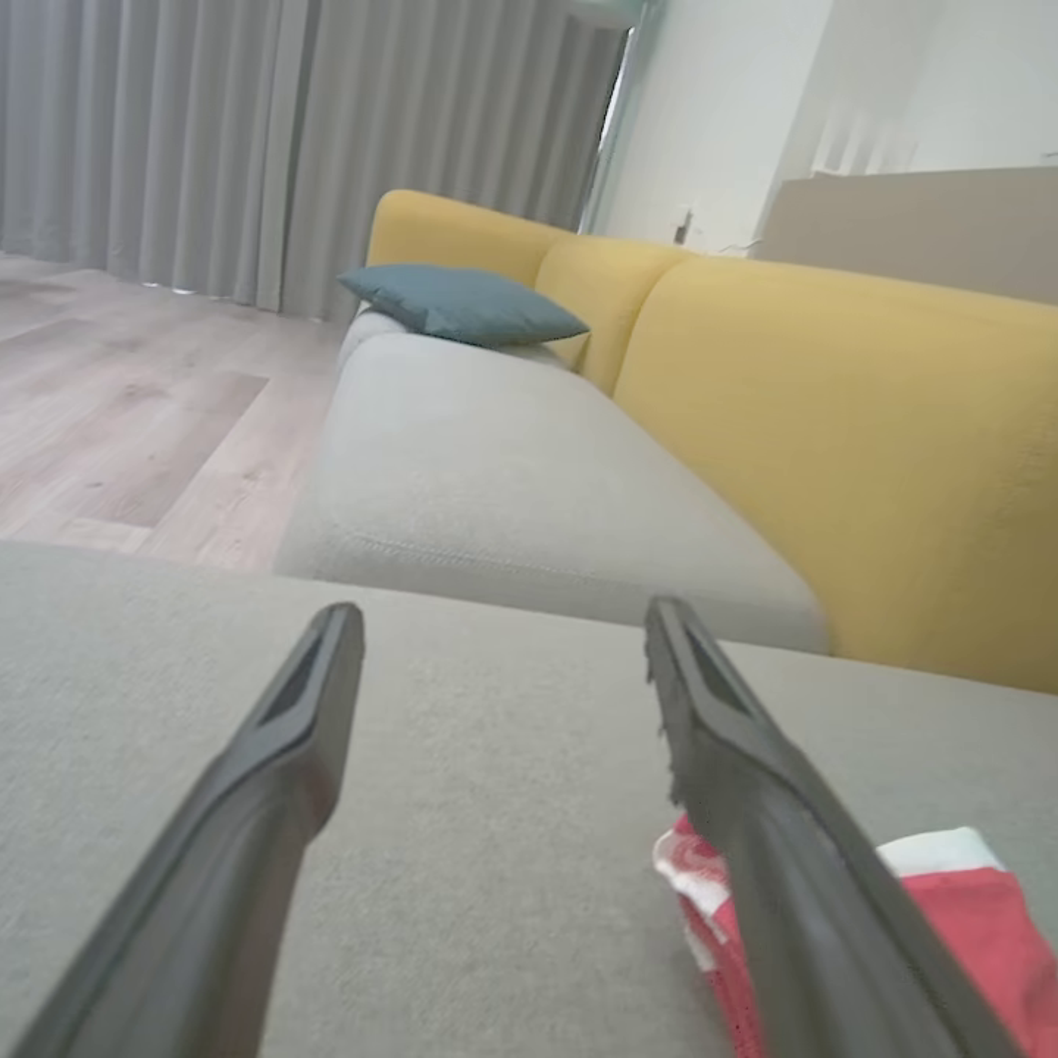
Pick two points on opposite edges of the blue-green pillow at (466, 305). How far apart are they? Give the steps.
Real span ≈ 65.4 cm
Opposite edges: (339, 279), (587, 330)
Span in the image = √((587 - 339)² + (330 - 279)²) = 253 px
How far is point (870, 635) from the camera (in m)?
0.76
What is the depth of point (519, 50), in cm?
323.9
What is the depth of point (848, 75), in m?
1.68
